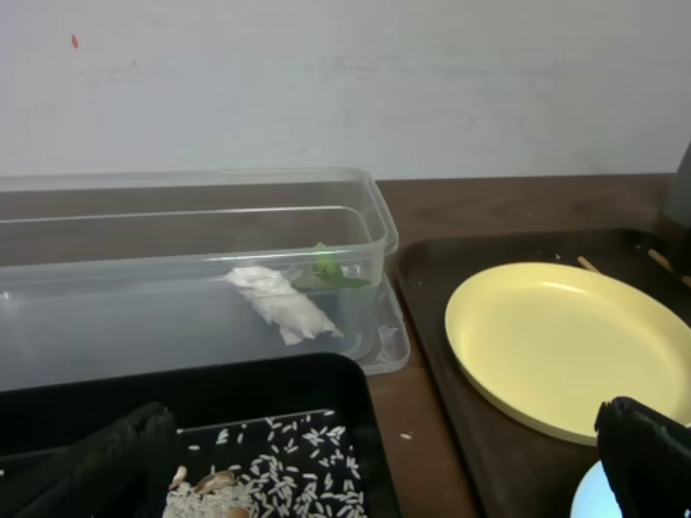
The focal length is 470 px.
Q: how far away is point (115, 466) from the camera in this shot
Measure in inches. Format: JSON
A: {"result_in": 3.2}
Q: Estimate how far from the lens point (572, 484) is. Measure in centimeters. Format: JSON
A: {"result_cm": 25.0}
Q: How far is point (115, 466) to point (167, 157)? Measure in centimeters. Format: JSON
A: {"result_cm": 54.7}
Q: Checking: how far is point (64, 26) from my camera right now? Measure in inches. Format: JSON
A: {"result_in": 19.6}
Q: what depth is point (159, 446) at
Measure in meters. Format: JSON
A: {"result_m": 0.094}
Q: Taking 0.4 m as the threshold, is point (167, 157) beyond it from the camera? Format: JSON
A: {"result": true}
